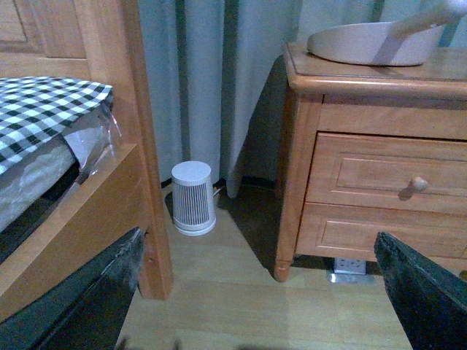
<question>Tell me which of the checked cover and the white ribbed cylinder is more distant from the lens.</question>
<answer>the white ribbed cylinder</answer>
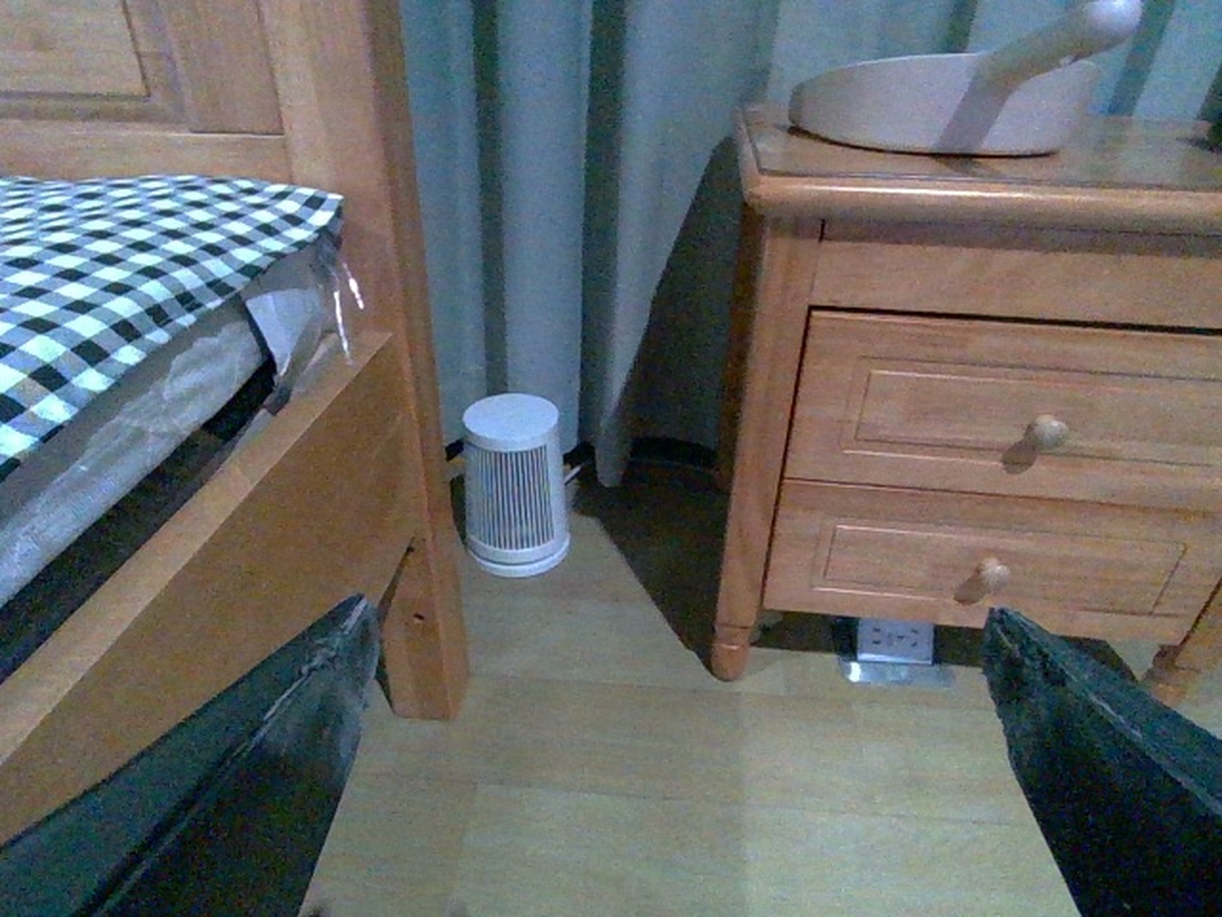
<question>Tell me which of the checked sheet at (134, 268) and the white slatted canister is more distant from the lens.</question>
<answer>the white slatted canister</answer>
